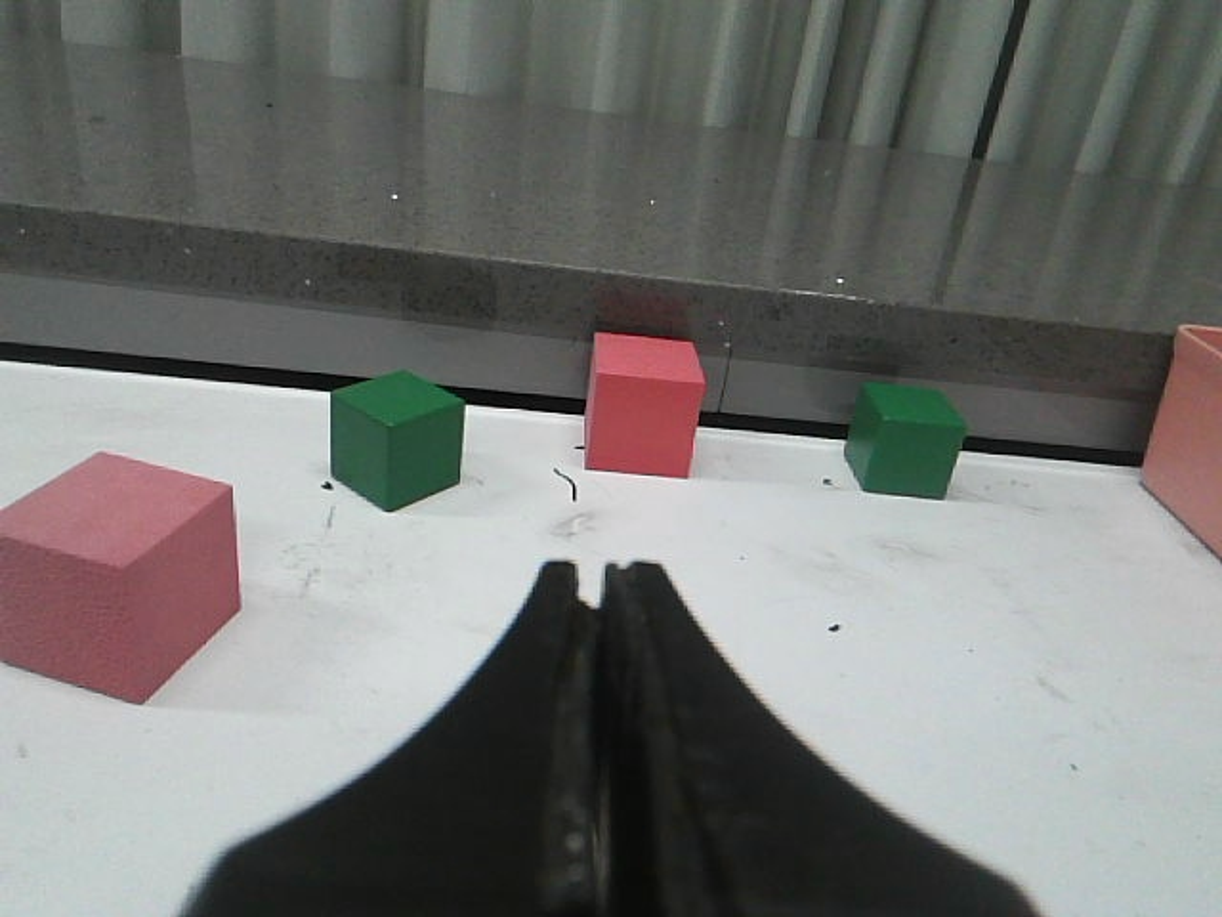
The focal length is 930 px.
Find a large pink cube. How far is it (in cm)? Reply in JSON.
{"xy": [117, 572], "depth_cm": 31.1}
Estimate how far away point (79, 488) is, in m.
0.347
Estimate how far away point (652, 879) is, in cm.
6.7
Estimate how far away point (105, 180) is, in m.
0.585
